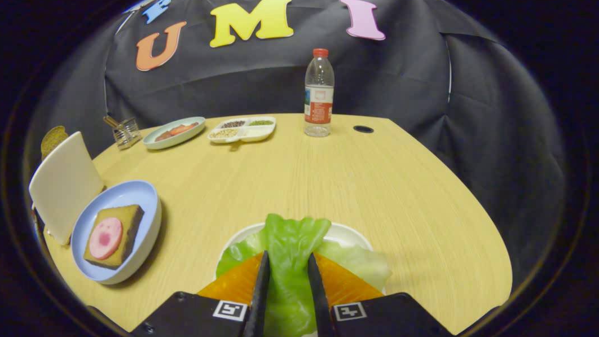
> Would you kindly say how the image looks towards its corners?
The corners are dark, with the curved, vignetted look of a wide-angle lens.
> Taking depth into account, what's the distance between the point at [289, 255] and the white tray at [351, 234]? No need to be exact. Reply in plain English.
Best guess: 69 mm.
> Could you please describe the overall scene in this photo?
A gripper is holding a green lettuce-like leaf over a white plate on a light wood table. Around the table are a blue dish with a bread-like item topped with a pink slice, a divided white tray, a pale green plate and a clear bottle with a red cap. Dark fabric hangs behind the table, with colourful letters on it.
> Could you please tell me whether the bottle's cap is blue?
No, it is red.
> Give me the range from the camera to the blue plate at [149, 196]. No need to be exact. Reply in plain English.
Looks like 203 mm.
